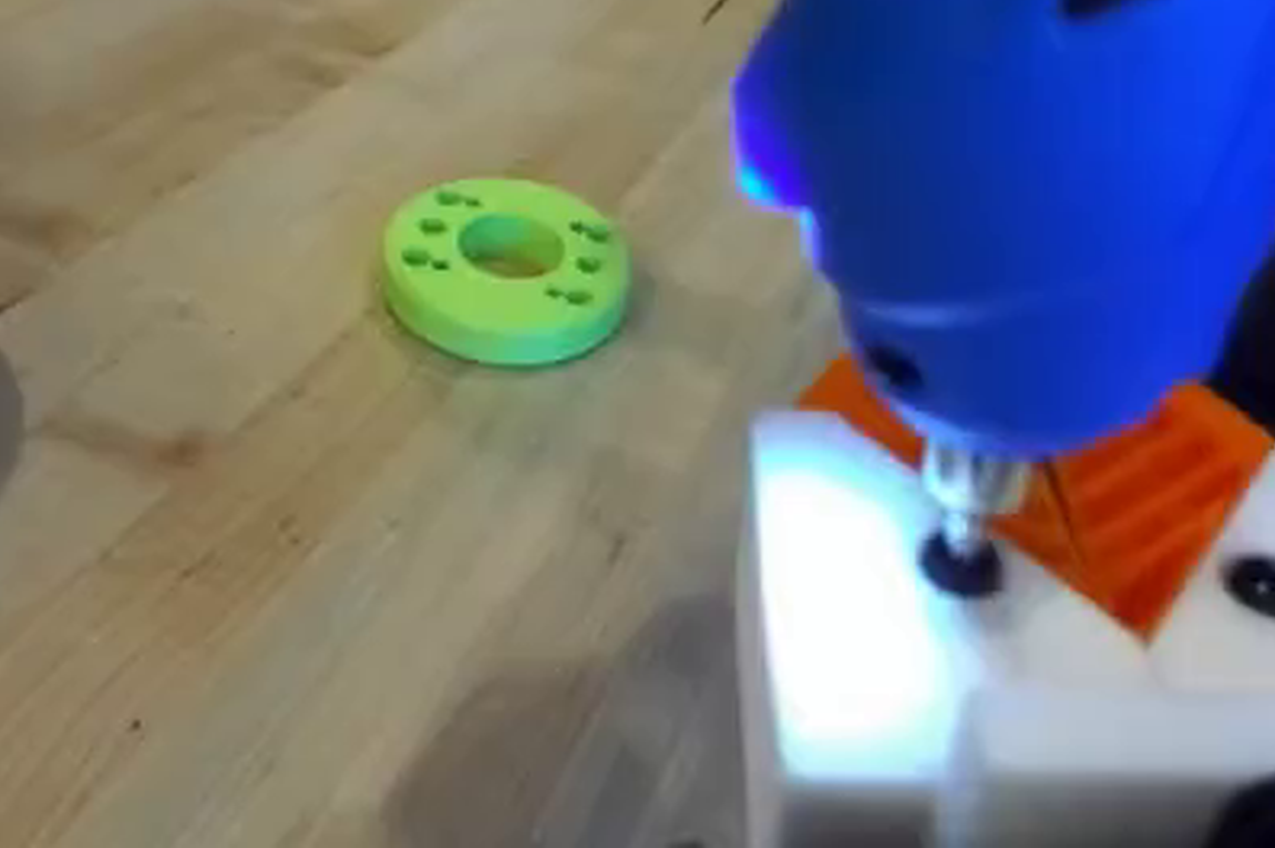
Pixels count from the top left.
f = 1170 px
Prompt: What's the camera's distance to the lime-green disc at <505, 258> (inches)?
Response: About 17.1 inches.

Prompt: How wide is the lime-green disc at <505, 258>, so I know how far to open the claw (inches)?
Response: About 3.4 inches.

